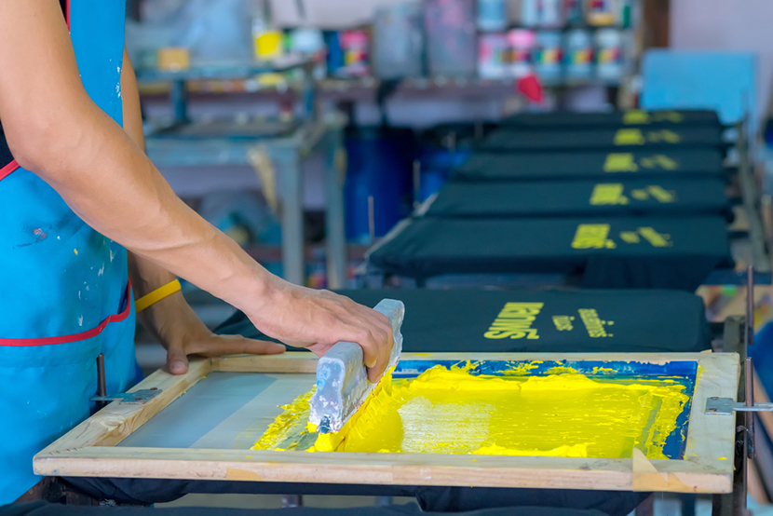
Question: How far away from the viewer does the metal clamp near (130, 397) sit (cm)? Just the number.
Answer: 119.8

Question: Along whichever side is longest, how long is the screen printing frame near (402, 470) (cm)? Just the number.
Answer: 54.9

Question: Set the gripper width for the yellow wristband: how wide is it (cm)? Just the number.
Answer: 1.2

Question: What's the biggest dimension of the paint can near (609, 54) (cm)? Just the number.
Answer: 13.3

